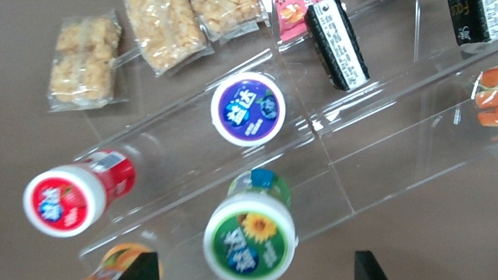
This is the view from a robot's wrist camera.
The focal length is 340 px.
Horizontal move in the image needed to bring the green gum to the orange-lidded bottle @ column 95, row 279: left.
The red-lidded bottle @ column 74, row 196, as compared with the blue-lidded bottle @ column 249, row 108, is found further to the left in the image.
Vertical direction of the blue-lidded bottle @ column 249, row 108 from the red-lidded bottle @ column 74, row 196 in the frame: up
